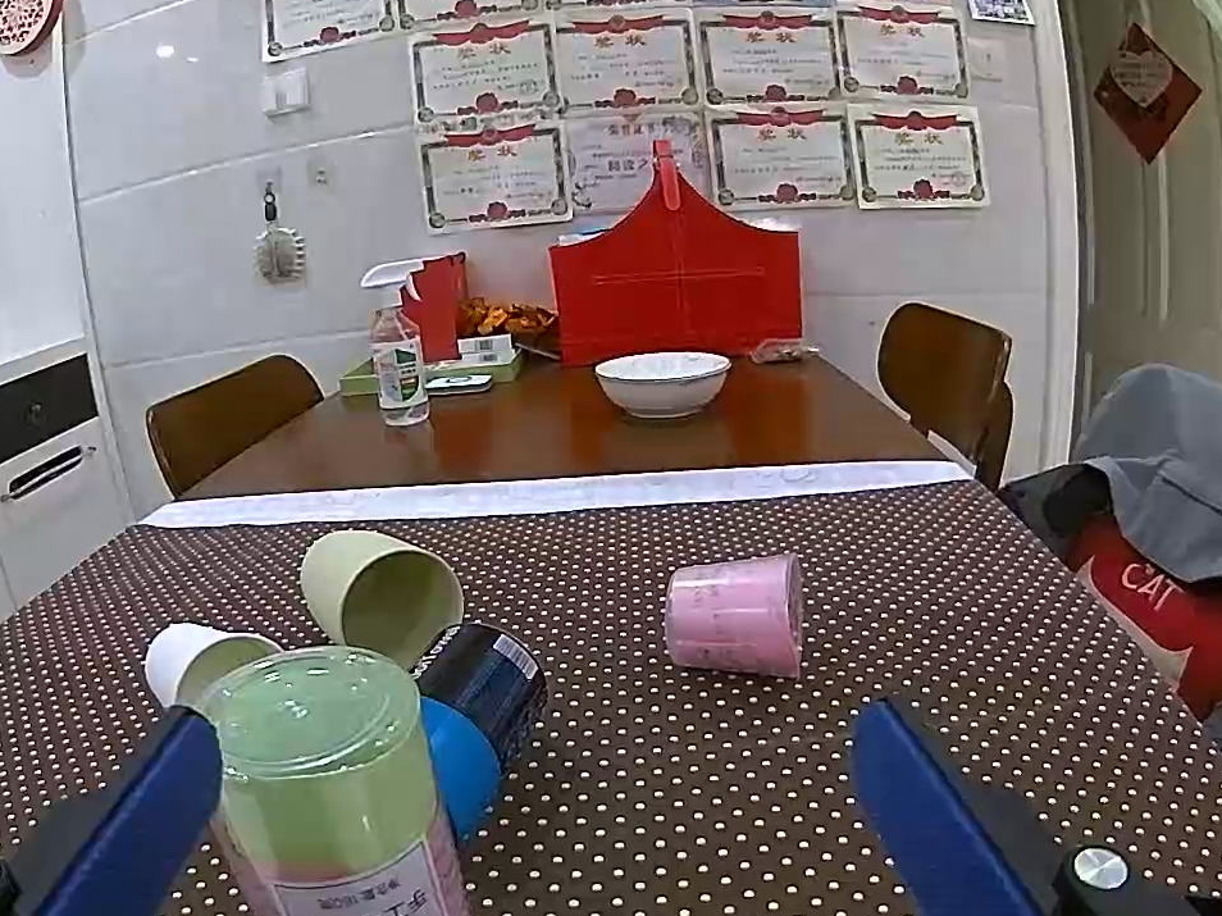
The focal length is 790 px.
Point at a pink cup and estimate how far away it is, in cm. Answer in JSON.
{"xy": [734, 611], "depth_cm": 39.4}
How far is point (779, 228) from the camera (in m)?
1.22
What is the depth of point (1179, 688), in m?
0.51
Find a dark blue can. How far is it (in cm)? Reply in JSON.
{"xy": [484, 707], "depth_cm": 33.1}
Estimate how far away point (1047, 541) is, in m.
0.69
